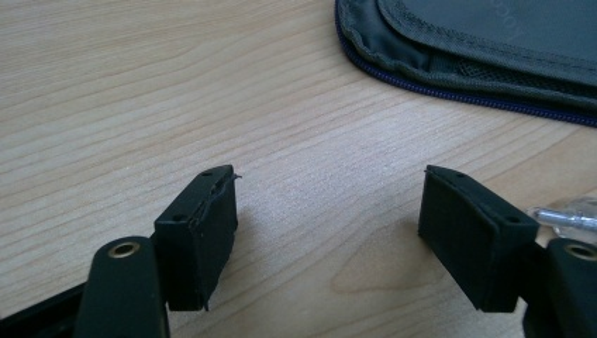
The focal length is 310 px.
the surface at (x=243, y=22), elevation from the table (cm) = 0.0
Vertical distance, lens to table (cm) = 10.1
